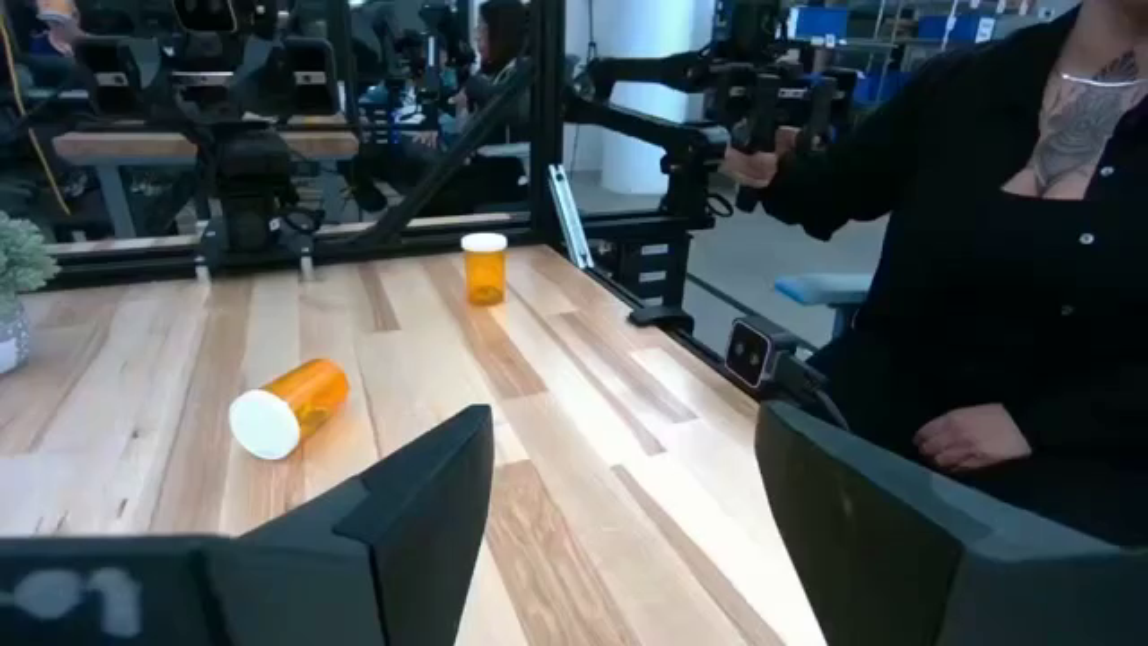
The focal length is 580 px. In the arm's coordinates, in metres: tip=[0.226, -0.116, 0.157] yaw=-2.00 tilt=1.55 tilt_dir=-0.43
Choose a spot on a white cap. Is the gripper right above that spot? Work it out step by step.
White cap: at (264, 424)
Where the gripper would land: below the image
Gap right in the image ≈ -0.200 m
Gap up in the image ≈ 0.216 m
Image right, in the arm's axes = (cos(yaw), sin(yaw)) = (cos(-2.00), sin(-2.00)) = (-0.416, -0.909)
Image up, in the arm's axes = (-sin(yaw), cos(yaw)) = (0.909, -0.416)
Move = gap right × image right + gap up × image up = -0.200 × (-0.416, -0.909) + 0.216 × (0.909, -0.416) = (0.280, 0.092) m
New position = tip + move = (0.226, -0.116) + (0.280, 0.092) = (0.506, -0.024) m
Length of the move = √(0.280² + 0.092²) = 0.295 m
Lined up (within 0.02 m)? 0.295 ≥ 0.02, so no
